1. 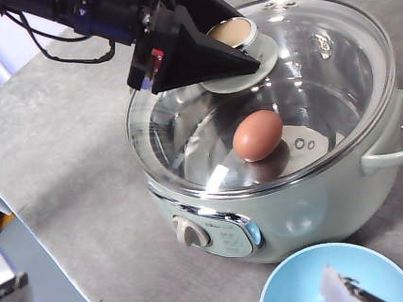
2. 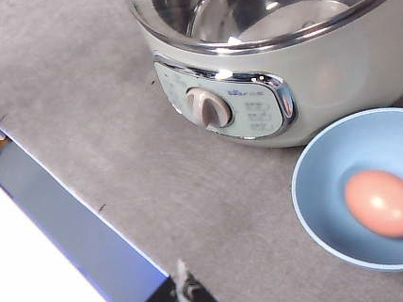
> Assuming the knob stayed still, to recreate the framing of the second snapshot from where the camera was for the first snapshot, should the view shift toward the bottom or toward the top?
toward the bottom
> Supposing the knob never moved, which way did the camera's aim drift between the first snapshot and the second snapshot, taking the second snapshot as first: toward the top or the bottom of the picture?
the top
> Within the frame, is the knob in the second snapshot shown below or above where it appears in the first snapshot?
above
